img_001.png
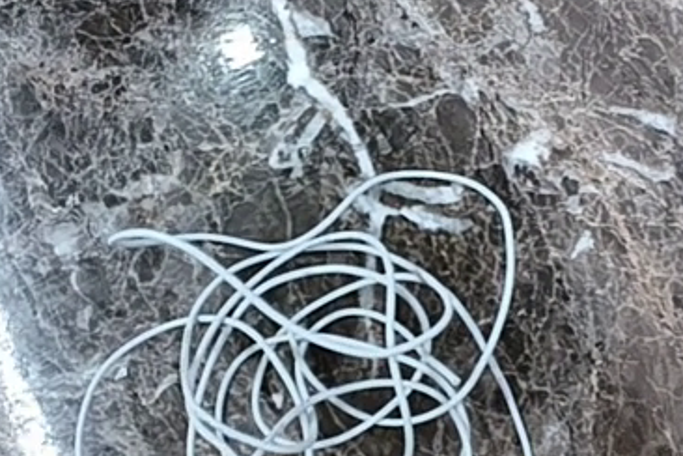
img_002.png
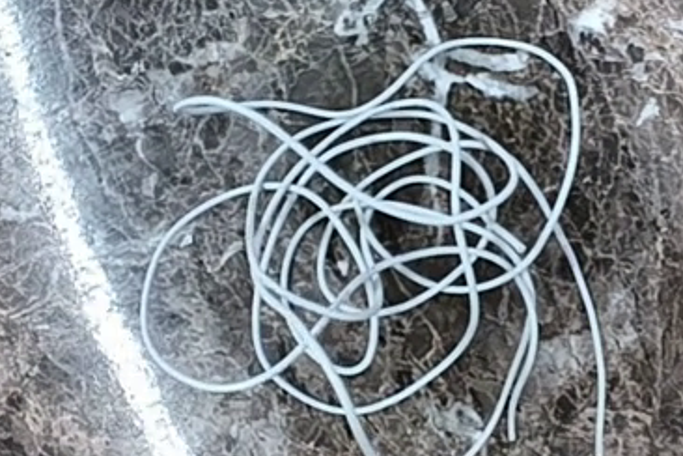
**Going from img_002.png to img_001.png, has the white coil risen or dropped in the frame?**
dropped

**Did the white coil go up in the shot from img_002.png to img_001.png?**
no

